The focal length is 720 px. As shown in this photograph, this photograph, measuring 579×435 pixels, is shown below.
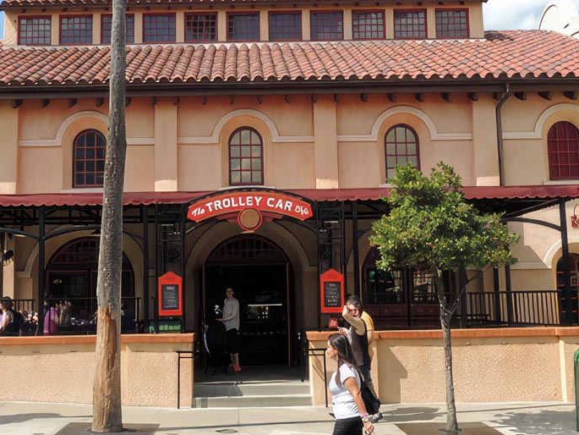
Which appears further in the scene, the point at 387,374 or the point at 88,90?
the point at 88,90

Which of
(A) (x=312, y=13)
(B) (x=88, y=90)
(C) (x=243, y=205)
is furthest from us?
(A) (x=312, y=13)

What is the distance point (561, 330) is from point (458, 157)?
5772mm

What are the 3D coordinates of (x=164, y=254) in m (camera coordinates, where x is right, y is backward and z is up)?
(-2.42, -13.90, -0.71)

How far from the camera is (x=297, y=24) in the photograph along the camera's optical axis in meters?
21.0

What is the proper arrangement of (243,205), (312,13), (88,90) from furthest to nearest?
1. (312,13)
2. (88,90)
3. (243,205)

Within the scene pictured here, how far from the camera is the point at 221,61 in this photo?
18.8m

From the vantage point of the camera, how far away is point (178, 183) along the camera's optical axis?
685 inches

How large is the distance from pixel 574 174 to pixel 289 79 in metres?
7.42

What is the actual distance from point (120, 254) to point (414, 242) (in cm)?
430

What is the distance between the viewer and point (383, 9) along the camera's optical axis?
21.2 meters

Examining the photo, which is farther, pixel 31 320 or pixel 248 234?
pixel 248 234

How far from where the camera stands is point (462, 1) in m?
21.2

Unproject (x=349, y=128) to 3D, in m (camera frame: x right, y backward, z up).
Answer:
(1.47, -17.89, 2.20)

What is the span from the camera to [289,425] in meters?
11.1

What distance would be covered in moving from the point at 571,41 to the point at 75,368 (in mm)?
16407

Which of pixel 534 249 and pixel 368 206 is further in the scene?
pixel 534 249

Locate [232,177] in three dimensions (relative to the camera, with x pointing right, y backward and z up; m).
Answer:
(-1.41, -17.91, 1.00)

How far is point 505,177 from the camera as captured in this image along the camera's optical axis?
58.8 ft

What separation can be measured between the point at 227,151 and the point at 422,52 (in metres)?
6.05

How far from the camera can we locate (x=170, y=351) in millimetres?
12645

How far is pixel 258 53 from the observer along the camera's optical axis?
19599 mm

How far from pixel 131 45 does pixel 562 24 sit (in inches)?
511
